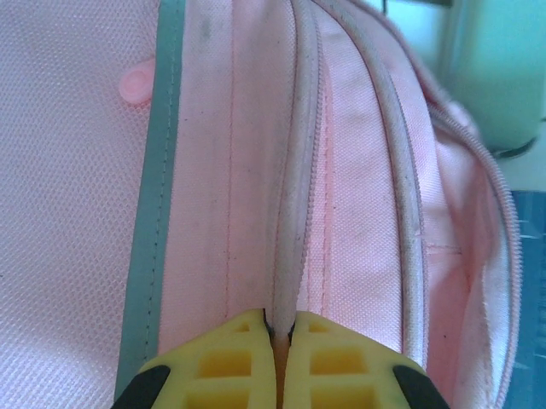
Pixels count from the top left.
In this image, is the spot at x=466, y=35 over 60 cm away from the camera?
nope
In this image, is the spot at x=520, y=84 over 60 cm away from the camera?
nope
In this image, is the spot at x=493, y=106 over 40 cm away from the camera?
nope
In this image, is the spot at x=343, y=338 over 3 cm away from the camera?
yep
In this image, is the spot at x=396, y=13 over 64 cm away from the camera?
nope
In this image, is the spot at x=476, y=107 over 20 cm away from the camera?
yep
